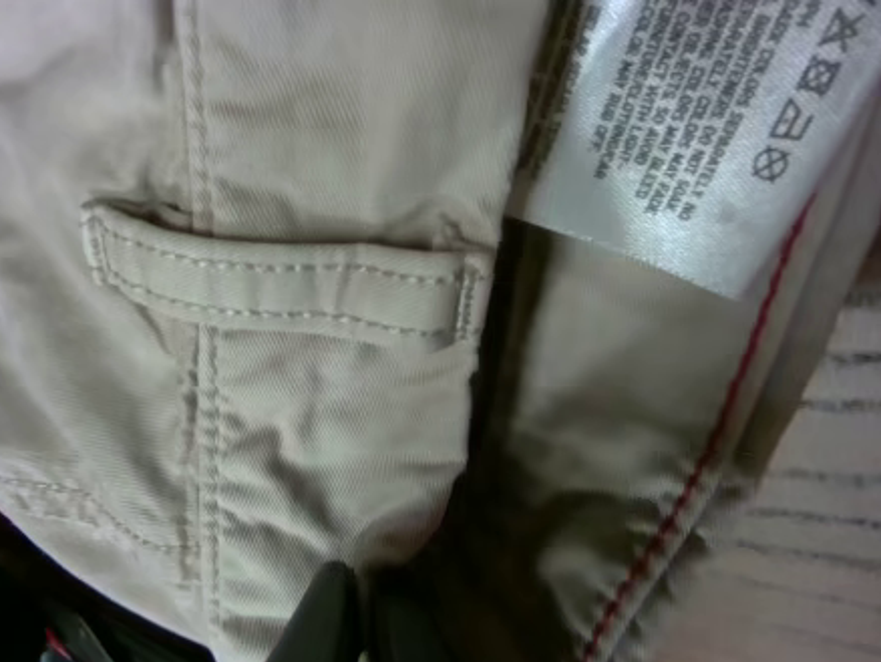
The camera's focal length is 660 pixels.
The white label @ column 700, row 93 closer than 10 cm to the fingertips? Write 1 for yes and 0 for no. 1
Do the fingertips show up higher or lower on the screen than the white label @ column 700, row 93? lower
